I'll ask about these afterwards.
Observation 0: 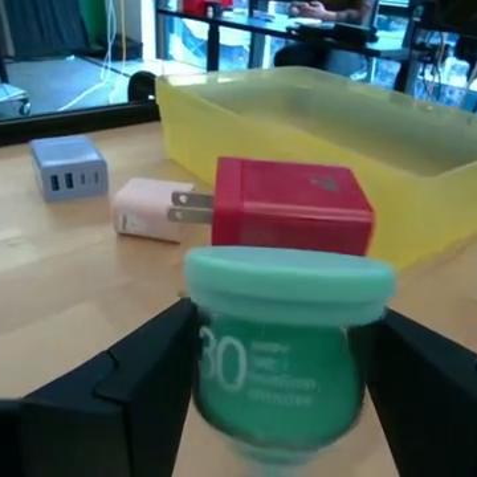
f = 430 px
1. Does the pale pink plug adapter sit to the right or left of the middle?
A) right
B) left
B)
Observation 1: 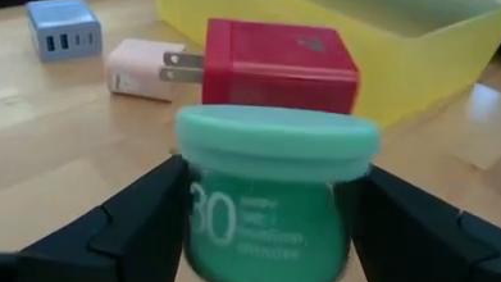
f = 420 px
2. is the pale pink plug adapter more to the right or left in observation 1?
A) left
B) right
A)
